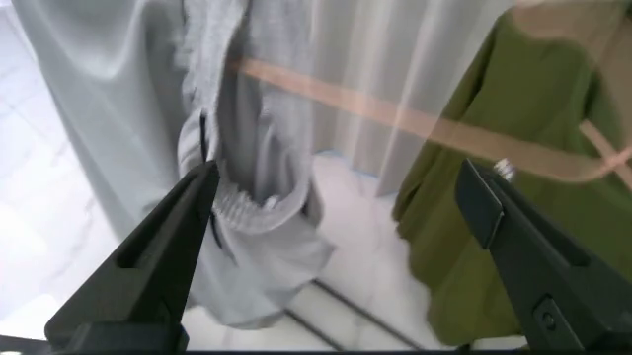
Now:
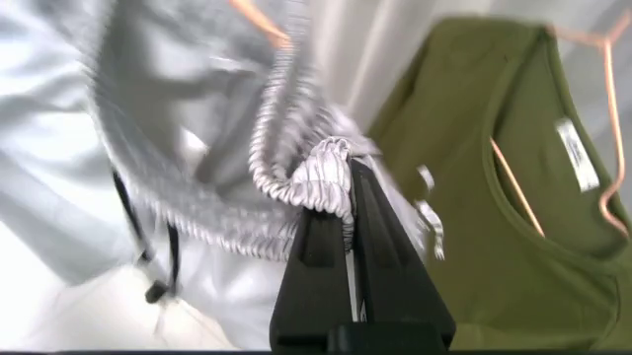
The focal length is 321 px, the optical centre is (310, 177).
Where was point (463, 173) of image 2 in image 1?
[551, 157]
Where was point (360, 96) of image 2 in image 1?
[411, 102]
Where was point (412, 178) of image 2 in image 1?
[489, 172]
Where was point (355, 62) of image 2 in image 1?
[402, 70]
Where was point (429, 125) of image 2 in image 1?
[504, 116]
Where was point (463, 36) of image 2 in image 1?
[536, 22]
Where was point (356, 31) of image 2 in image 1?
[403, 39]
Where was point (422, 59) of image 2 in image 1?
[489, 52]
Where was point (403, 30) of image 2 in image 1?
[452, 32]
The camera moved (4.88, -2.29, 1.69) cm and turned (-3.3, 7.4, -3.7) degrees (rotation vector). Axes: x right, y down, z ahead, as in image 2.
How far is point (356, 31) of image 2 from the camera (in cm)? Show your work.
Match in image 1: (403, 39)
Lens distortion: small
With the camera's turn undone = (403, 39) rotated by (3.3, -7.4, 3.7) degrees = (370, 26)
Shift in x = 370 - 356 = 14 px
Pixels from centre = 370 - 310 = 60 px
Depth = (focal length * move right - pixels from centre * move ahead) / shift = (321 * 4.88 - 60 * 1.69) / 14 = (1566.48 - 101.4) / 14 = 1465.08 / 14 = 104.6 cm
